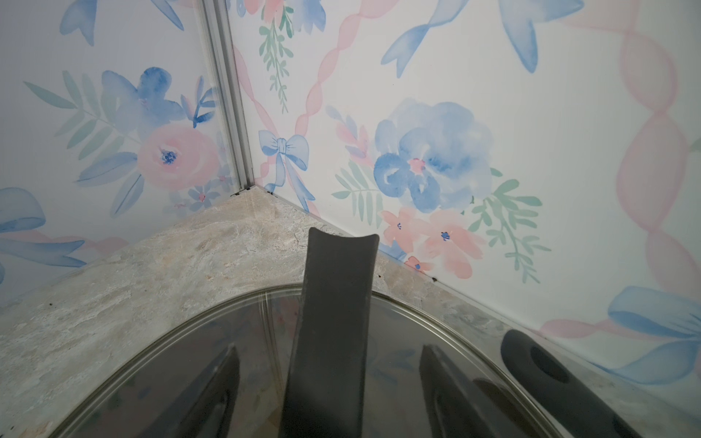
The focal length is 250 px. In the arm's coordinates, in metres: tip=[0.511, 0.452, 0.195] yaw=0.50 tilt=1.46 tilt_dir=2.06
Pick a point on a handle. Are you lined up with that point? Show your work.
Handle: pixel (333, 303)
Spot straight below the gripper: (336, 371)
Error right in the picture ≈ -0.001 m
Error up in the picture ≈ 0.026 m
Picture right, in the arm's axes = (cos(yaw), sin(yaw)) = (cos(0.50), sin(0.50)) = (0.878, 0.479)
Picture up, in the arm's axes = (-sin(yaw), cos(yaw)) = (-0.479, 0.878)
Move = error right × picture right + error up × picture up = -0.001 × (0.878, 0.479) + 0.026 × (-0.479, 0.878) = (-0.013, 0.022) m
New position = tip + move = (0.511, 0.452) + (-0.013, 0.022) = (0.498, 0.474) m
Distance to move = √((-0.013)² + 0.022²) = 0.026 m
Lined up (within 0.02 m)? 0.026 ≥ 0.02, so no
